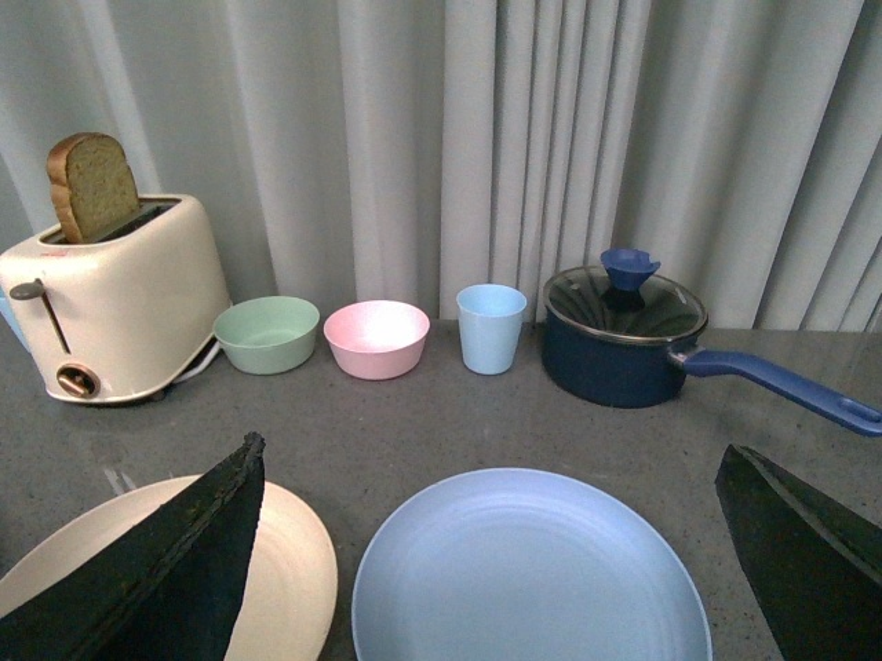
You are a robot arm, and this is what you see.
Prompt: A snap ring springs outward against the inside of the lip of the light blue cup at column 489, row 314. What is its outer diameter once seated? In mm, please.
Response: 67 millimetres

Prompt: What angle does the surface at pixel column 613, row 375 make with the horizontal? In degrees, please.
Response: 85°

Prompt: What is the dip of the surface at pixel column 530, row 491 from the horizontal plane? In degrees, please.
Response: 46°

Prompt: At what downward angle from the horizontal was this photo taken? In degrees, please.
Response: 29°

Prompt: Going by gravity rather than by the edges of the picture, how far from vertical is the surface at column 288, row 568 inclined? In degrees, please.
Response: 67°

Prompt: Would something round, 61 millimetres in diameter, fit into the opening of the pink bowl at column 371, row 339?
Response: yes

